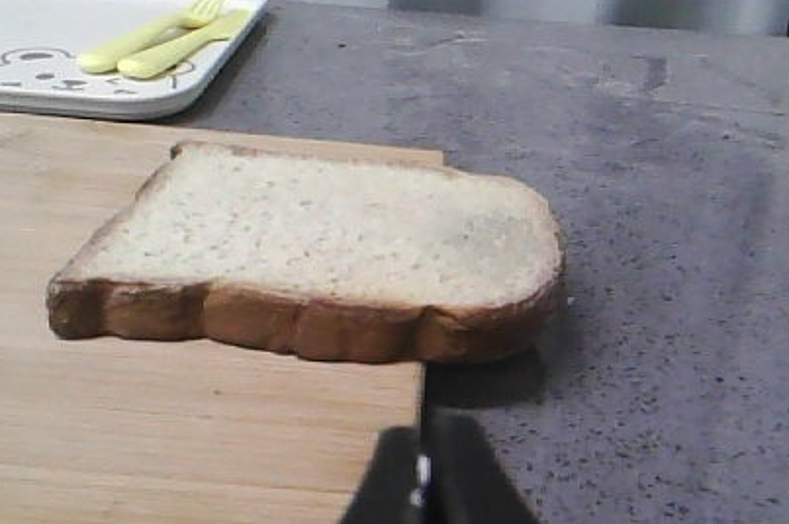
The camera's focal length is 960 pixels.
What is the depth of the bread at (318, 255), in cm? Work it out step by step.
True size ~ 13.6 cm
Endpoints: (93, 236), (559, 277)
Size in the image = sqrt((559 - 93)**2 + (277 - 236)**2) = 468 px
Distance = focal length * true size / size in the image = 960 * 13.6 / 468 = 27.9 cm
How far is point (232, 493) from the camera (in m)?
0.213
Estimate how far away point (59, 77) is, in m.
0.505
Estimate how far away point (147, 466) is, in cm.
21.9
